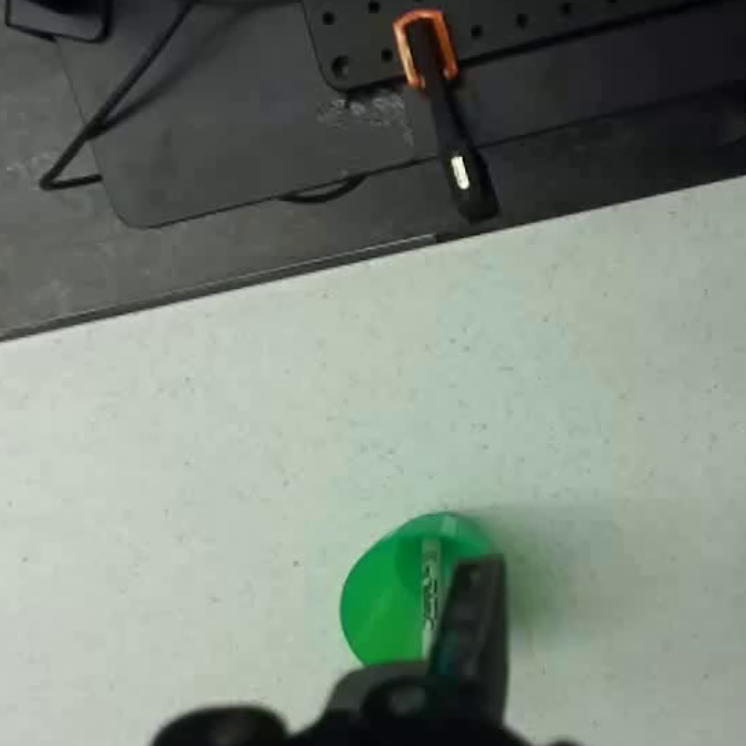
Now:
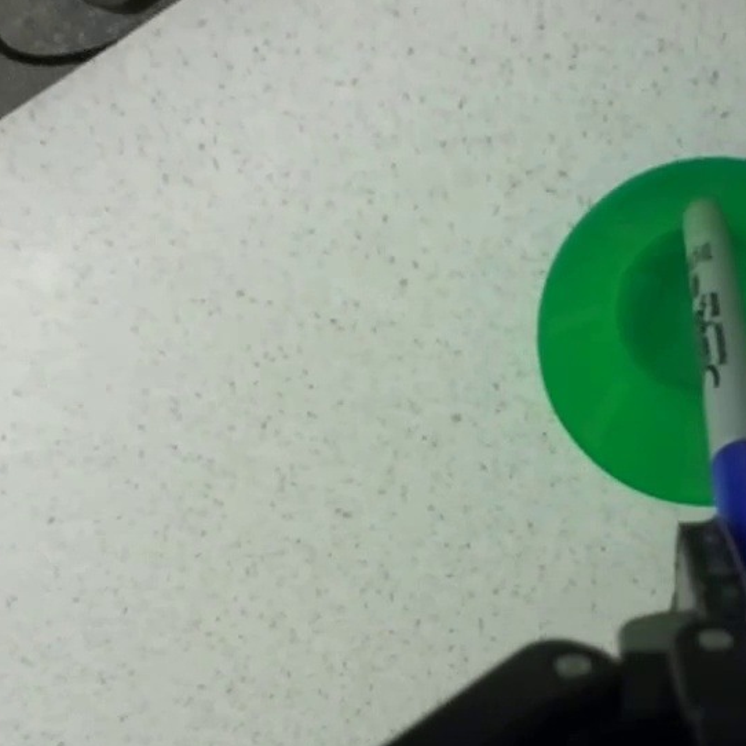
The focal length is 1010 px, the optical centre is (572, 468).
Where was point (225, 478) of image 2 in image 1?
[147, 562]
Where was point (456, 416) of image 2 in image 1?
[298, 561]
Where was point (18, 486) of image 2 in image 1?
[10, 535]
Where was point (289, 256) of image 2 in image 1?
[223, 451]
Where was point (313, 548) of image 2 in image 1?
[191, 614]
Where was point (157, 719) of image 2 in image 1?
[60, 693]
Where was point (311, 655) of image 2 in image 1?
[172, 676]
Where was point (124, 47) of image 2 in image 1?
[156, 314]
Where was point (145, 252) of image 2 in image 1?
[135, 425]
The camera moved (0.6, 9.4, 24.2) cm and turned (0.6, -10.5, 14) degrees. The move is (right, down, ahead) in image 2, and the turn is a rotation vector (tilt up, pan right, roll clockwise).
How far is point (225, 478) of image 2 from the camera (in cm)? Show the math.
Same point in image 1: (147, 562)
Lens distortion: small
With the camera's turn undone = (147, 562) rotated by (-0.6, 10.5, -14) degrees = (383, 640)
Parallax in y = 640 - 478 = 162 px
Pixels from centre = 640 - 468 = 172 px
Depth = (focal length * move down - pixels from centre * move ahead) / parallax = (1010 * 9.4 - 172 * 24.2) / 162 = (9494 - 4162.4) / 162 = 5331.6 / 162 = 32.9 cm
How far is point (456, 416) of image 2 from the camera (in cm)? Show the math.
Same point in image 1: (298, 561)
Lens distortion: small
With the camera's turn undone = (298, 561) rotated by (-0.6, 10.5, -14) degrees = (518, 608)
Parallax in y = 608 - 416 = 192 px
Pixels from centre = 608 - 468 = 140 px
Depth = (focal length * move down - pixels from centre * move ahead) / parallax = (1010 * 9.4 - 140 * 24.2) / 192 = (9494 - 3388) / 192 = 6106 / 192 = 31.8 cm
